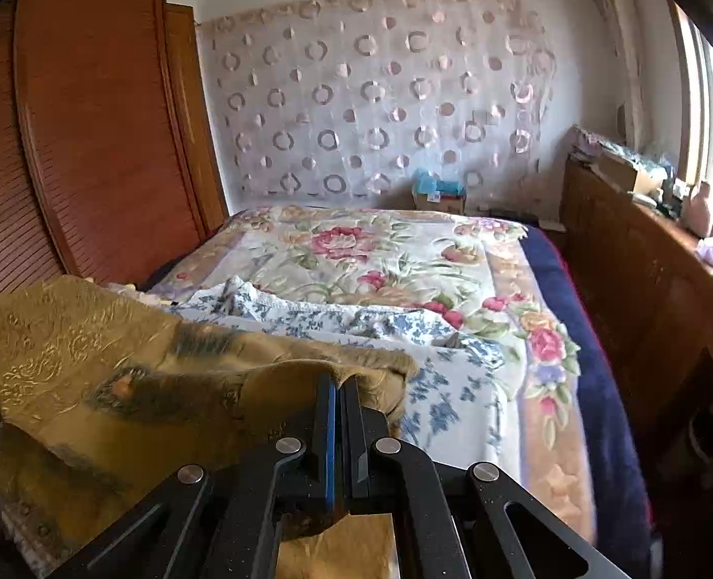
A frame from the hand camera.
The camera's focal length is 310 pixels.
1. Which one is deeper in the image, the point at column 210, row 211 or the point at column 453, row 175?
Between the point at column 453, row 175 and the point at column 210, row 211, the more distant from the lens is the point at column 453, row 175.
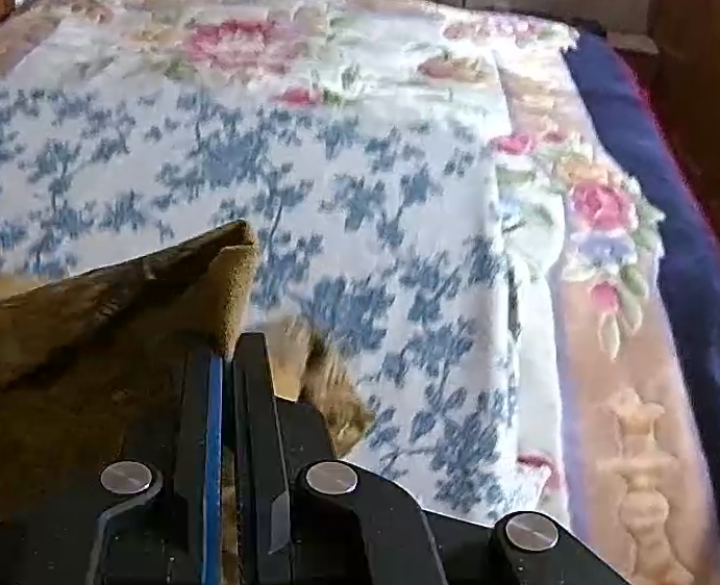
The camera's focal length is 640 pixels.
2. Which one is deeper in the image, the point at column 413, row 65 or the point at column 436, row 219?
Between the point at column 436, row 219 and the point at column 413, row 65, the more distant from the lens is the point at column 413, row 65.
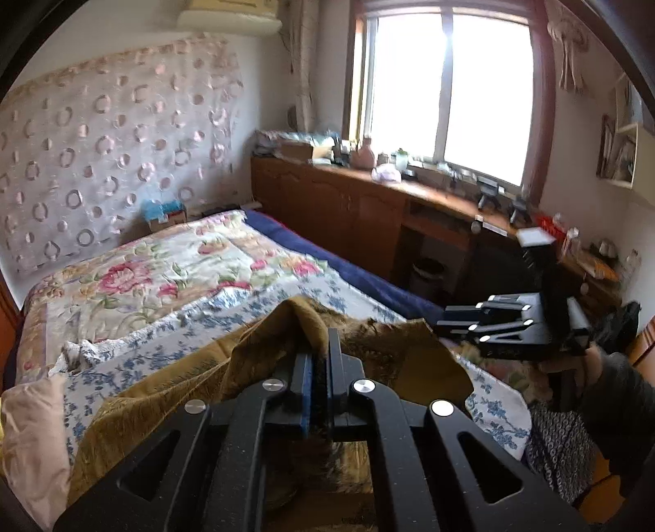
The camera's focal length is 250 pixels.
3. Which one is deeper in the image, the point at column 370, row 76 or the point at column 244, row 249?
Between the point at column 244, row 249 and the point at column 370, row 76, the more distant from the lens is the point at column 370, row 76.
